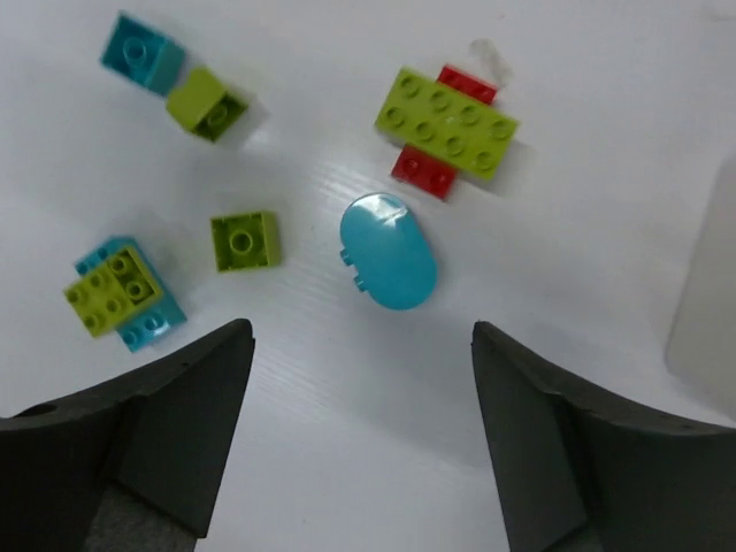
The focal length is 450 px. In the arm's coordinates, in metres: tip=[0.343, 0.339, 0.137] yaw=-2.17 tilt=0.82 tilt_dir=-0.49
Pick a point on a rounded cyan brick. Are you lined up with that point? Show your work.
Rounded cyan brick: pixel (388, 250)
Going straight down, the gripper lands at: (387, 300)
Error right in the image ≈ 0.000 m
Error up in the image ≈ 0.027 m
Image right, in the arm's axes = (cos(yaw), sin(yaw)) = (cos(-2.17), sin(-2.17)) = (-0.564, -0.826)
Image up, in the arm's axes = (-sin(yaw), cos(yaw)) = (0.826, -0.564)
Move = error right × image right + error up × image up = 0.000 × (-0.564, -0.826) + 0.027 × (0.826, -0.564) = (0.022, -0.015) m
New position = tip + move = (0.343, 0.339) + (0.022, -0.015) = (0.365, 0.324) m
Distance to move = √(0.022² + (-0.015)²) = 0.027 m
Lined up (within 0.02 m)? 0.027 ≥ 0.02, so no
